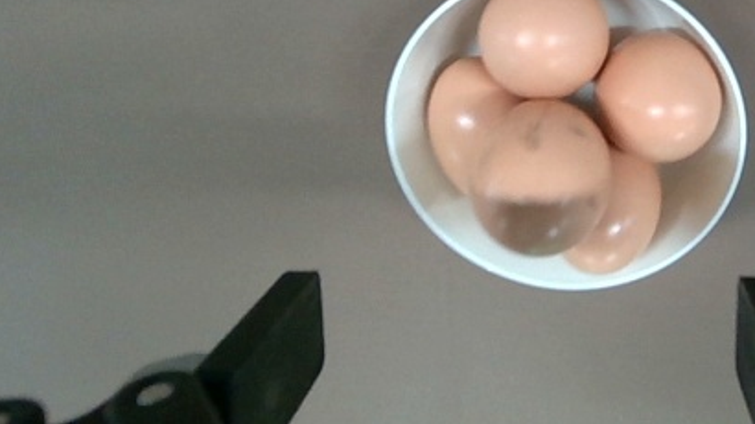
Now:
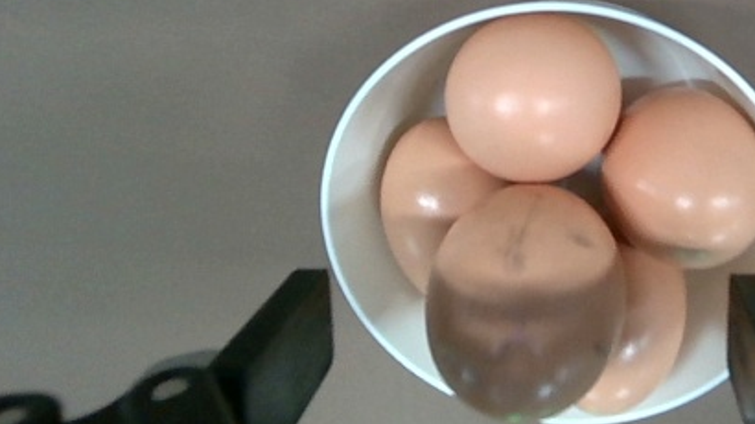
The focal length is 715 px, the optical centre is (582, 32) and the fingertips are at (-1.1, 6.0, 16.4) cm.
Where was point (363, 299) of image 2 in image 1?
[418, 195]
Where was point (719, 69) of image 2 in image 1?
[685, 19]
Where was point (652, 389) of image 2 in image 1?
[634, 256]
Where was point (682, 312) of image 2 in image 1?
[656, 199]
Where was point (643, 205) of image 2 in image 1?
[625, 114]
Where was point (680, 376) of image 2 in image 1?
[656, 250]
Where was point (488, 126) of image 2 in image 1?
[511, 56]
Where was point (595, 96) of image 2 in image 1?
[590, 35]
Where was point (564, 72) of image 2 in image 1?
[567, 17]
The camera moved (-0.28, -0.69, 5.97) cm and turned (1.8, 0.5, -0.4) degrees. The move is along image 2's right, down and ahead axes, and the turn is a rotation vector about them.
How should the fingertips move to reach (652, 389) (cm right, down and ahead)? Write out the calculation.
Same point in image 1: (634, 256)
Lens distortion: small
With the camera's turn undone = (634, 256) rotated by (-1.8, -0.5, 0.4) degrees = (627, 281)
Disparity in y = 281 - 389 = -108 px
Pixels from centre = 281 - 32 = 249 px
Depth = (focal length * move down - pixels from centre * move ahead) / disparity = (715 * (-0.69) - 249 * 5.97) / (-108) = (-493.35 - 1486.53) / (-108) = -1979.88 / (-108) = 18.3 cm
Right of the camera = (x - centre x) * depth / focal length = (652 - 582) * 18.3 / 715 = 1.8 cm
Down from the camera = (y - centre y) * depth / focal length = (389 - 32) * 18.3 / 715 = 9.1 cm
From the fingertips = (right, down, depth) - fingertips = (1.8, 9.1, 18.3) - (-1.1, 6.0, 16.4) = (2.9, 3.1, 1.9) cm
Between the fingers? no
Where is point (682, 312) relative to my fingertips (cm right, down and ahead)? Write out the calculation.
Same point in image 1: (656, 199)
Lens distortion: small
With the camera's turn undone = (656, 199) rotated by (-1.8, -0.5, 0.4) degrees = (649, 223)
Disparity in y = 223 - 312 = -89 px
Pixels from centre = 223 - 32 = 191 px
Depth = (focal length * move down - pixels from centre * move ahead) / disparity = (715 * (-0.69) - 191 * 5.97) / (-89) = (-493.35 - 1140.27) / (-89) = -1633.62 / (-89) = 18.4 cm
Right of the camera = (x - centre x) * depth / focal length = (682 - 582) * 18.4 / 715 = 2.6 cm
Down from the camera = (y - centre y) * depth / focal length = (312 - 32) * 18.4 / 715 = 7.2 cm
From the fingertips = (right, down, depth) - fingertips = (2.6, 7.2, 18.4) - (-1.1, 6.0, 16.4) = (3.7, 1.2, 2.0) cm
Between the fingers? no
